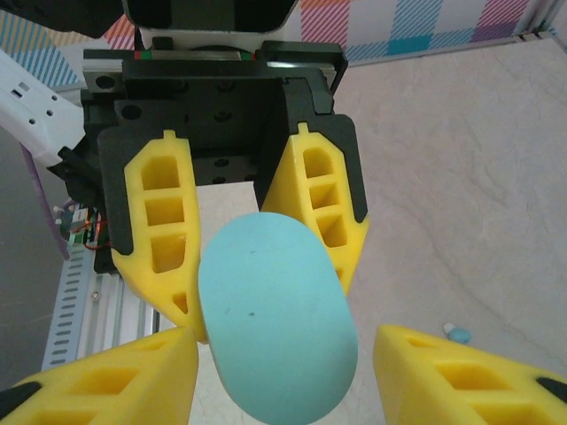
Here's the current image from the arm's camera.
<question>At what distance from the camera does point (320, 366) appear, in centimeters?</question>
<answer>~9.1 cm.</answer>
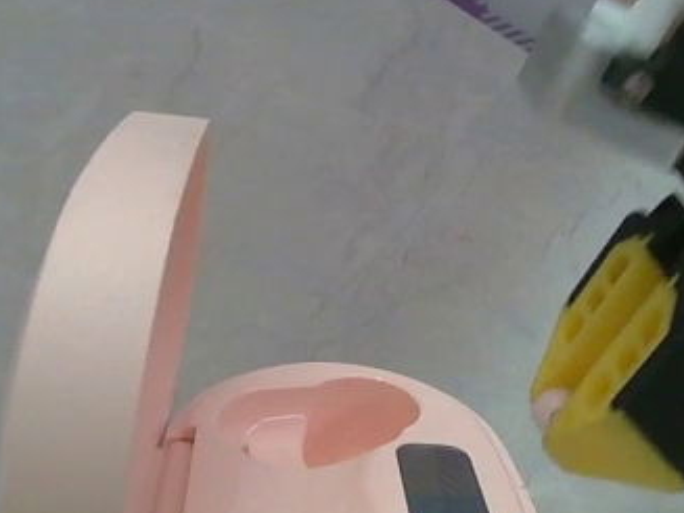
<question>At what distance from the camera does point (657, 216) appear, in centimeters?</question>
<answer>~24.5 cm.</answer>
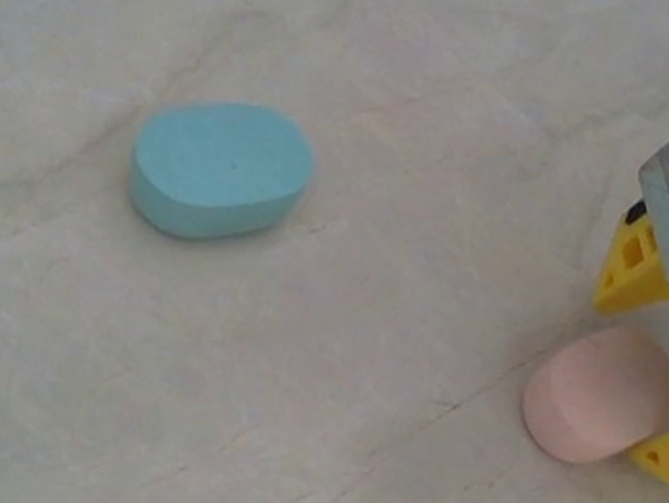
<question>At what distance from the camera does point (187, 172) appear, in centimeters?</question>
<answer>~26.2 cm.</answer>
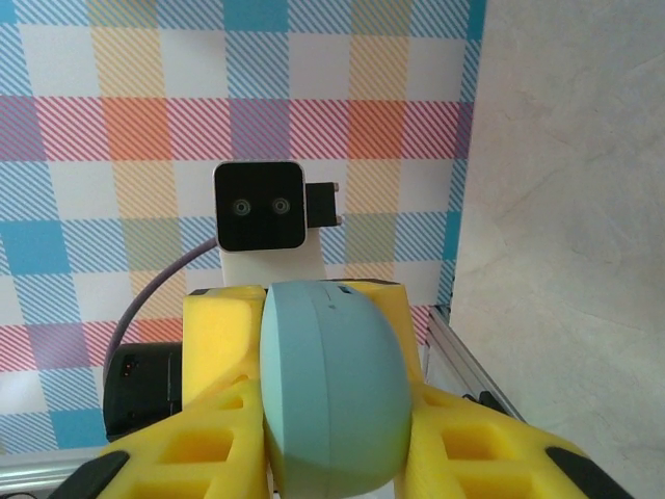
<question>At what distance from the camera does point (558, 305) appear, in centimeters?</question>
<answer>~40.0 cm.</answer>
